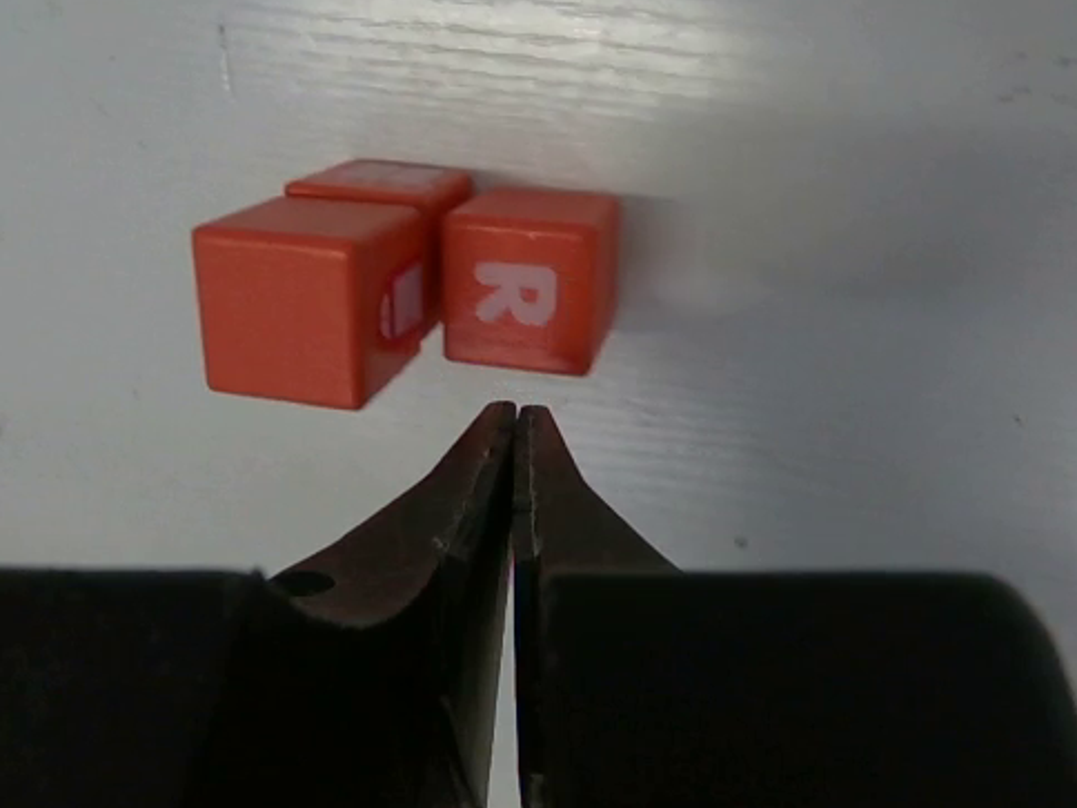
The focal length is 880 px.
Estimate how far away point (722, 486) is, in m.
0.20
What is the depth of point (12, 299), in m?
0.23
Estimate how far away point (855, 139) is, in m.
0.17
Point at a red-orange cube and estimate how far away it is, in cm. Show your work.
Location: (310, 281)
Edge pixels: (198, 293), (424, 311)
Apparent size = √((424 - 198)² + (311 - 293)²) = 227 px
Physical size ≈ 3.9 cm
Depth = focal length × physical size / apparent size = 880 × 3.9 / 227 = 15.1 cm
